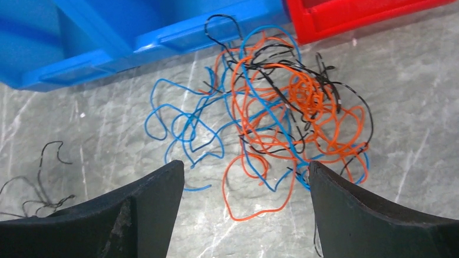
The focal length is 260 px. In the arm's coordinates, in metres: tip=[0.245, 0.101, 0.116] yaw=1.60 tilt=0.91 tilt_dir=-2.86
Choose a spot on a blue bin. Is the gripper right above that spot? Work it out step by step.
Blue bin: pixel (77, 37)
Going straight down, the gripper lands at: (282, 151)
Offset right in the picture ≈ -0.260 m
Offset up in the picture ≈ 0.140 m
Picture right, in the arm's axes = (cos(yaw), sin(yaw)) = (cos(1.60), sin(1.60)) = (-0.029, 1.000)
Picture up, in the arm's axes = (-sin(yaw), cos(yaw)) = (-1.000, -0.029)
Move = offset right · picture right + offset up · picture up = -0.260 · (-0.029, 1.000) + 0.140 · (-1.000, -0.029) = (-0.132, -0.264) m
Target = tip + move = (0.245, 0.101) + (-0.132, -0.264) = (0.113, -0.163) m
Length of the move = √((-0.132)² + (-0.264)²) = 0.295 m
Lined up (within 0.02 m)? 0.295 ≥ 0.02, so no
